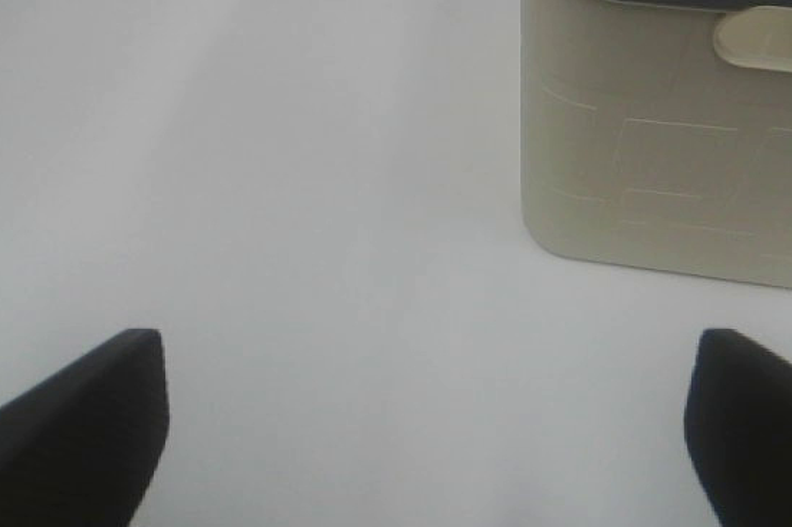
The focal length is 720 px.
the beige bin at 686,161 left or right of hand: Right
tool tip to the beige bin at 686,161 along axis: 19.6 centimeters
